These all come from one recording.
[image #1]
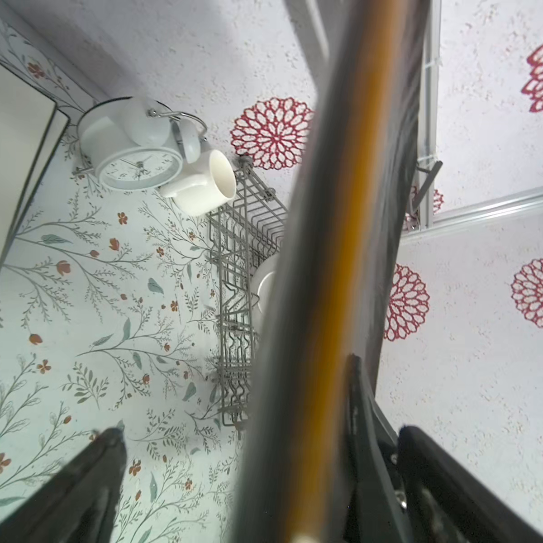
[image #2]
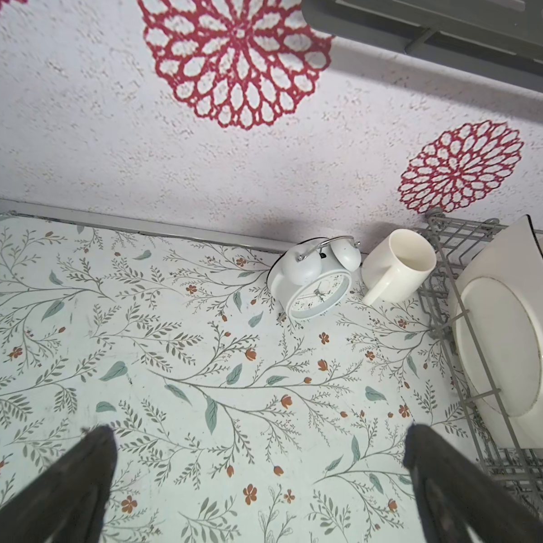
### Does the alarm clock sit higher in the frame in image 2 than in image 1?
no

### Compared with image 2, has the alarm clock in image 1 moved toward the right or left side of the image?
left

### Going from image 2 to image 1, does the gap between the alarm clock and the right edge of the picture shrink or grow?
grow

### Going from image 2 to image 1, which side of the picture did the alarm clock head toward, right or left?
left

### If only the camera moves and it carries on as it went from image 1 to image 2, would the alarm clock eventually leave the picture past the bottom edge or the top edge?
the bottom edge

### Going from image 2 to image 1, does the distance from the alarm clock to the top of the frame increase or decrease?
decrease

